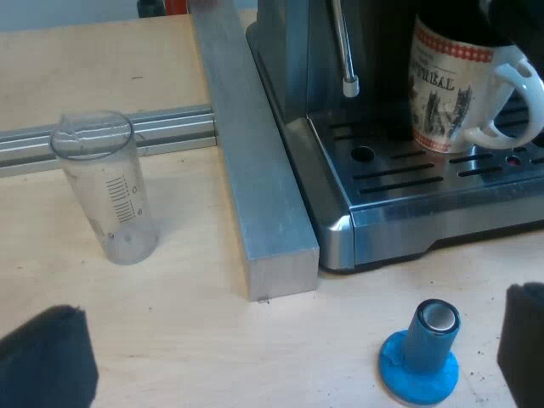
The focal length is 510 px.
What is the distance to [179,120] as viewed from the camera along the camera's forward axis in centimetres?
49.5

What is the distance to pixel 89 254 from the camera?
410 mm

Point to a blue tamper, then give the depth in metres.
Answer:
[422,353], 0.307 metres

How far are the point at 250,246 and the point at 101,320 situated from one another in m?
0.122

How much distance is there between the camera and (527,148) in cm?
41.4

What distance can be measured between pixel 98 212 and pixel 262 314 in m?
0.135

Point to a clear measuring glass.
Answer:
(105, 187)

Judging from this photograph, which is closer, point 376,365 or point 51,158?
point 376,365

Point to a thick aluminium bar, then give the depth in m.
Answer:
[251,171], 0.399 m

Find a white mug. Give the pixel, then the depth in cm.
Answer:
(463, 93), 35.6 cm

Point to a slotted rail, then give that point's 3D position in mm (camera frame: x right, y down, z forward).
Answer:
(177, 131), at (-97, -82, 493)

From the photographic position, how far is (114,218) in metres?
0.361

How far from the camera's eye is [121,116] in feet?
1.133

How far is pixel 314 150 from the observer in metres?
0.416

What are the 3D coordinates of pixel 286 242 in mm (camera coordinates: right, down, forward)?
(5, 18, 350)

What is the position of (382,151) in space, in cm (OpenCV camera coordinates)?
(8.3, -5.2, 41.2)

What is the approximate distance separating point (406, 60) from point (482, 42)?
97 mm

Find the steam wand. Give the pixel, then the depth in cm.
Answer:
[345, 51], 39.9 cm

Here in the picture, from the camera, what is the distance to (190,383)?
1.110 ft

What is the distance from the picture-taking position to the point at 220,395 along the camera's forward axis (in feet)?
1.092

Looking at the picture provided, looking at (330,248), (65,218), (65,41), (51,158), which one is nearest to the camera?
(330,248)

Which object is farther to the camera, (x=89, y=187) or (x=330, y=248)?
(x=330, y=248)

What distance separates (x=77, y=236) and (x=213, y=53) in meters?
0.225
